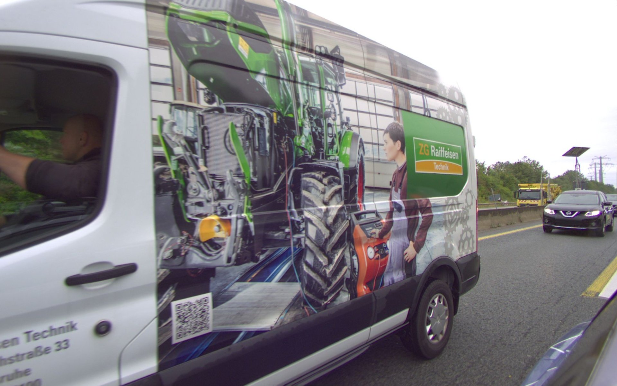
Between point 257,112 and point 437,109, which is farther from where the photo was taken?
point 437,109

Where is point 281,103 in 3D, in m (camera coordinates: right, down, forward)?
(-0.11, -0.42, 1.63)

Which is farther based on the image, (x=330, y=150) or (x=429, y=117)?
(x=429, y=117)

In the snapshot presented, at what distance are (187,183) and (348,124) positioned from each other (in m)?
1.13

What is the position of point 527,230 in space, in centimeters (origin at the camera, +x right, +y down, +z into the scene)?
(886, 158, 1268)

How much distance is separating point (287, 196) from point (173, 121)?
0.72 meters

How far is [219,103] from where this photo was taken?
58.1 inches

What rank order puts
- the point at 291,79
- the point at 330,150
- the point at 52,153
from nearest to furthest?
the point at 52,153
the point at 291,79
the point at 330,150

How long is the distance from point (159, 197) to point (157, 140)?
27cm

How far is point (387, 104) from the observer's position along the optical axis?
2.55 m

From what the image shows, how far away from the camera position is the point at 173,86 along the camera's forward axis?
1.40 meters

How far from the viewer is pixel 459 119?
332 centimetres

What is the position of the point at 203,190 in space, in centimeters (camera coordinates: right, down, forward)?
(-43, 0, 136)

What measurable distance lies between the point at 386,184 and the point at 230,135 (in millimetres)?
1277

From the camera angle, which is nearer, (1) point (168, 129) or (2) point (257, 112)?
(1) point (168, 129)

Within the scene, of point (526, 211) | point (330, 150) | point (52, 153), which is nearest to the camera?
point (52, 153)

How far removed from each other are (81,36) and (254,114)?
2.42 ft

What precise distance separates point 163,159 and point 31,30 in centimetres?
63

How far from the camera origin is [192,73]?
1.47 meters

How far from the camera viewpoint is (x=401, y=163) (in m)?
2.57

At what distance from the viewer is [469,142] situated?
11.4 ft

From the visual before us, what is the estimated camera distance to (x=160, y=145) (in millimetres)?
1426

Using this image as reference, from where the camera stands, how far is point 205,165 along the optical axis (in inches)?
60.5
